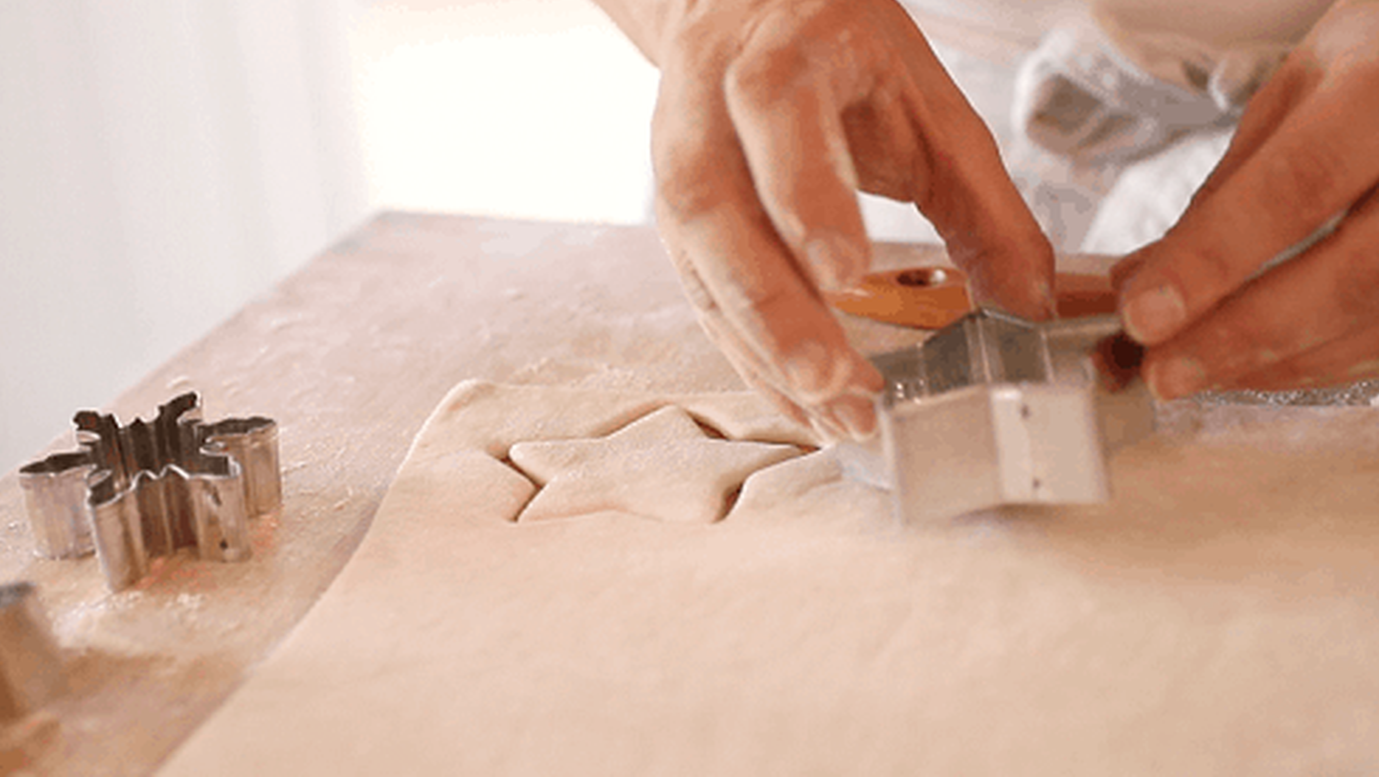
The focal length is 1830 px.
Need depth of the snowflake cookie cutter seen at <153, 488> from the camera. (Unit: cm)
47.5 centimetres
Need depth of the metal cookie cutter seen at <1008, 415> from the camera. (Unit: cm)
42.8 centimetres
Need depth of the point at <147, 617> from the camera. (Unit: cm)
45.5 centimetres
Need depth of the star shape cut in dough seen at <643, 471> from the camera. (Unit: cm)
51.2 centimetres
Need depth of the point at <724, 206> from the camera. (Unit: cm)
45.2 centimetres
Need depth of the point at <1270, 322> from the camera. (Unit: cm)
46.5 centimetres
